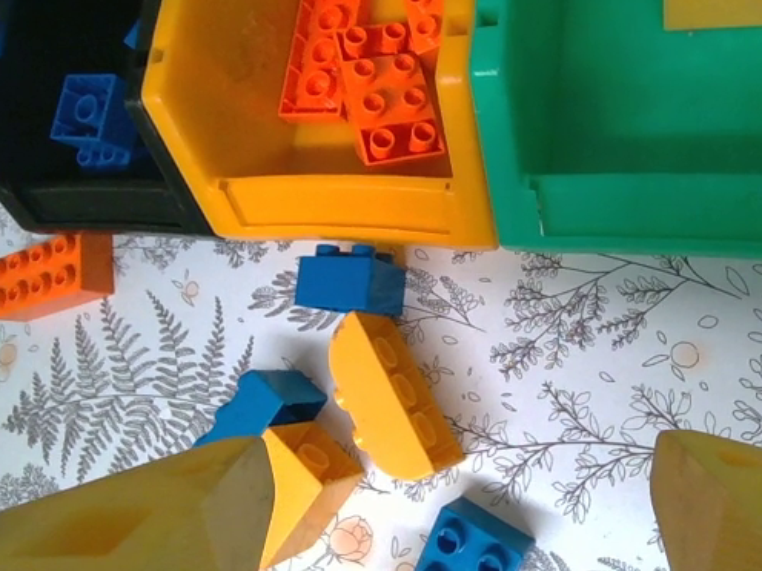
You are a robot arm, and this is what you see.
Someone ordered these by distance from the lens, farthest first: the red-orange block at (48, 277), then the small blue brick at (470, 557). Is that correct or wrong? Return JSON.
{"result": "correct"}
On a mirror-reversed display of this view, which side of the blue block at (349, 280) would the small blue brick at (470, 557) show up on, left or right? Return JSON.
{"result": "left"}
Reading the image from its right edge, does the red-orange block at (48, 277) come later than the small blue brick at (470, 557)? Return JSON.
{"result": "yes"}
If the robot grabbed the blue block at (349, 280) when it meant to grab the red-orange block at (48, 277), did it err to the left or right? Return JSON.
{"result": "right"}
